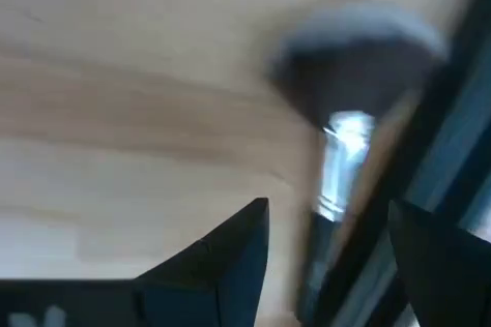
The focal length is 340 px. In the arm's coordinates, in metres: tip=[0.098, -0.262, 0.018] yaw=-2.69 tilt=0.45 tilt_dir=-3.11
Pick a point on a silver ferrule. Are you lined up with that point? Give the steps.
Silver ferrule: at (348, 130)
Where the gripper would land: (290, 159)
Error right in the image ≈ 0.024 m
Error up in the image ≈ 0.009 m
Image right, in the arm's axes = (cos(yaw), sin(yaw)) = (cos(-2.69), sin(-2.69)) = (-0.900, -0.436)
Image up, in the arm's axes = (-sin(yaw), cos(yaw)) = (0.436, -0.900)
Move = error right · image right + error up · image up = 0.024 · (-0.900, -0.436) + 0.009 · (0.436, -0.900) = (-0.018, -0.019) m
New position = tip + move = (0.098, -0.262) + (-0.018, -0.019) = (0.080, -0.281) m
Distance to move = √((-0.018)² + (-0.019)²) = 0.026 m
Lined up (within 0.02 m)? 0.026 ≥ 0.02, so no
